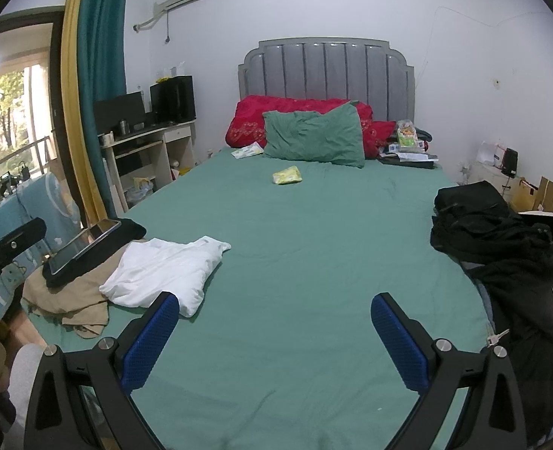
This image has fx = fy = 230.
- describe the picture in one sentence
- A bedroom seen from behind two gripper fingers, with a large bed covered in a green sheet, red and green bedding by a grey headboard, and loose cloths and dark fabric along the sides.
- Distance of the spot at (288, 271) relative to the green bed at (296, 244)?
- 0.100 m
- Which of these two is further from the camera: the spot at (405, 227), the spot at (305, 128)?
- The spot at (305, 128)
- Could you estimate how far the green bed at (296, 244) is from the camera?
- 0.567 m
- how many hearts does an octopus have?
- Three hearts
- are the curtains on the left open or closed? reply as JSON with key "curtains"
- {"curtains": "open"}
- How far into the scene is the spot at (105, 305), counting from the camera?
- 0.377 m
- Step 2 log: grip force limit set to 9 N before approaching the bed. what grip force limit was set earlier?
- The grip force limit was set to 9 N.
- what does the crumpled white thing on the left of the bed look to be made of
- Soft fabric
